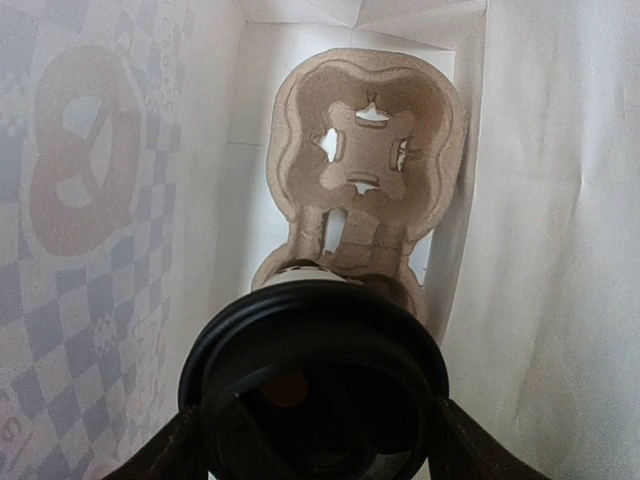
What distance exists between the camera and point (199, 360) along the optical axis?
93 millimetres

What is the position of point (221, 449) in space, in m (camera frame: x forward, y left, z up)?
(0.083, 0.026, -0.059)

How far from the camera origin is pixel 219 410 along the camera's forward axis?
0.08m

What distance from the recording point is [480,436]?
6.8cm

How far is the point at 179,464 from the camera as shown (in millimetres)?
71

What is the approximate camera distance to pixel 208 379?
0.09 m

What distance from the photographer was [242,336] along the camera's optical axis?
91 mm

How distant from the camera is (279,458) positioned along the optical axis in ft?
0.29

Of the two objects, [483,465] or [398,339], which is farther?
[398,339]

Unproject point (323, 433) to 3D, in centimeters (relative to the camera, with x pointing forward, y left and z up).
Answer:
(9.3, -0.4, -5.8)

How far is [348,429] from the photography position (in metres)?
0.09

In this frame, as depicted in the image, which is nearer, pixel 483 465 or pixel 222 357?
pixel 483 465

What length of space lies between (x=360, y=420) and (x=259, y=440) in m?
0.03

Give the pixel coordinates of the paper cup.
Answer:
(300,272)

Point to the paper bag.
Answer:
[540, 250]

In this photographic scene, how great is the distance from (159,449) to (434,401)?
75 millimetres

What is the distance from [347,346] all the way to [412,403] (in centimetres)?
2.9

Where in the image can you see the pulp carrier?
[370,140]
